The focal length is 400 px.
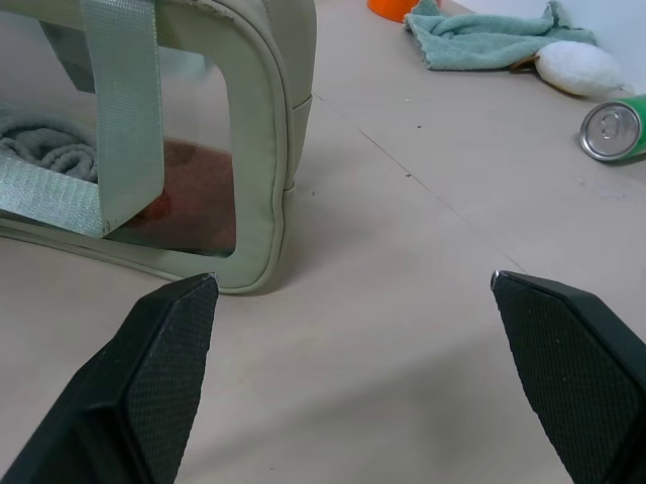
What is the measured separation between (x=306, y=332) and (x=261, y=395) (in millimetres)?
39

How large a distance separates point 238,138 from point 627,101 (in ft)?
1.189

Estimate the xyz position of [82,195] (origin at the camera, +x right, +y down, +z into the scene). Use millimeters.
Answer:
(-104, -22, 174)

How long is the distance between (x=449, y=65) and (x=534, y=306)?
43.2cm

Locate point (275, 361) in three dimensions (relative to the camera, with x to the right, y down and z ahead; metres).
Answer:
(-0.021, 0.057, 0.194)

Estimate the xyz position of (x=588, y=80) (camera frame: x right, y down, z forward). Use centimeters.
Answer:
(29.5, -18.0, 42.8)

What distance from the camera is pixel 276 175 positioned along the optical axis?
0.167m

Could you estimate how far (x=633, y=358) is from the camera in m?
0.061

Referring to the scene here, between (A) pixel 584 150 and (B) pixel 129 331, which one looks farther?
(A) pixel 584 150

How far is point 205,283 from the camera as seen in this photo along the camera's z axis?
3.61 inches

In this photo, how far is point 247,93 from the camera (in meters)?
0.145

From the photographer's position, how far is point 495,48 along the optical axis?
474 millimetres

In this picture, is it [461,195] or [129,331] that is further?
[461,195]

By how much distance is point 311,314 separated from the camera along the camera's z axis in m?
0.214

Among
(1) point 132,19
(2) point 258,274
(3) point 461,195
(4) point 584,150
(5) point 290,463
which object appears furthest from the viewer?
(4) point 584,150

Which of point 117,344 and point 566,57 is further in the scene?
point 566,57

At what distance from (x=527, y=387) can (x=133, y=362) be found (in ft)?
0.261

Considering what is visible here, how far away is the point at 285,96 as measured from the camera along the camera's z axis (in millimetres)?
145

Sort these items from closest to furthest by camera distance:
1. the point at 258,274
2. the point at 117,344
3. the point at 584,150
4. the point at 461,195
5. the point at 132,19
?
the point at 117,344, the point at 132,19, the point at 258,274, the point at 461,195, the point at 584,150

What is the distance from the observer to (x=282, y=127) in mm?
152

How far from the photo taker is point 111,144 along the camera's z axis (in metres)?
0.154

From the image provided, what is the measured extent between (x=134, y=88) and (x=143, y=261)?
0.333 feet

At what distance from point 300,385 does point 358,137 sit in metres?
0.216
